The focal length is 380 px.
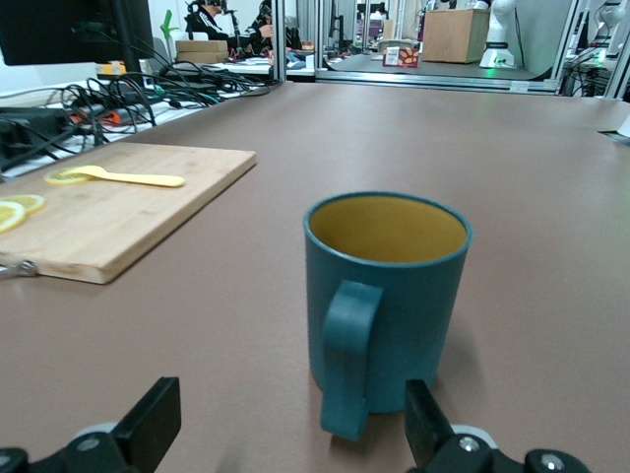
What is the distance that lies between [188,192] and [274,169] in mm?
151

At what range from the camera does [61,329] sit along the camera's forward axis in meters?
0.247

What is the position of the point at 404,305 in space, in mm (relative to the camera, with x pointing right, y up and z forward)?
(36, -27, 158)

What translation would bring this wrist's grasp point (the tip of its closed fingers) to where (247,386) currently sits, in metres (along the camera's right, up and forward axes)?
(-0.028, -0.018, 0.044)

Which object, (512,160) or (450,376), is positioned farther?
(512,160)

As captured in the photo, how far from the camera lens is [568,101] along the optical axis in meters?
1.195

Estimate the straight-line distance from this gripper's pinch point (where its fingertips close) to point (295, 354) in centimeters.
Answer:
6.6

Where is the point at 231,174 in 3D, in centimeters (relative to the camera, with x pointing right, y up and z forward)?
(-11.1, 8.5, 49.1)

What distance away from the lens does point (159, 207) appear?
1.272 feet

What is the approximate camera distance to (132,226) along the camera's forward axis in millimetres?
348

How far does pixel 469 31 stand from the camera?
98.63 inches

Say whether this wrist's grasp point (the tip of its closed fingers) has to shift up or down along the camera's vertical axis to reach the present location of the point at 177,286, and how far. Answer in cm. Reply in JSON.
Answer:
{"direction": "up", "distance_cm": 2.7}

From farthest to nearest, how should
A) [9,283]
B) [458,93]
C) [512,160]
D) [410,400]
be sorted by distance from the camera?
[458,93]
[512,160]
[9,283]
[410,400]

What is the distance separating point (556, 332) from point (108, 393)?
0.275m

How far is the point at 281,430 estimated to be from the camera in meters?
0.185

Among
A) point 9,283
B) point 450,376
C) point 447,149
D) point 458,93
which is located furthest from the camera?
point 458,93

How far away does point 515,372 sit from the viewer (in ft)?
0.718

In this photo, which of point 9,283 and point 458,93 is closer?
point 9,283

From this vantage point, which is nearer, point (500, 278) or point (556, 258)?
point (500, 278)

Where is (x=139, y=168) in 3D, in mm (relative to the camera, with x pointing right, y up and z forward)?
(-231, 93, 491)

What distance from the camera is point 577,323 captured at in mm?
258

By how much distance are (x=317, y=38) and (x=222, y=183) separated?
5.787 ft

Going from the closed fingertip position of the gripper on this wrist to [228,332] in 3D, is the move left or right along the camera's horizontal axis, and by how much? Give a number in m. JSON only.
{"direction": "left", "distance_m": 0.047}

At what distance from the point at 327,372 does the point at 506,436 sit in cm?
10.0

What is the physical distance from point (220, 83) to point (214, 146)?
71.2 centimetres

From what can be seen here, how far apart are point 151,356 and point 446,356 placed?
178 mm

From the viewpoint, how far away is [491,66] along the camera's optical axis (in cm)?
245.0
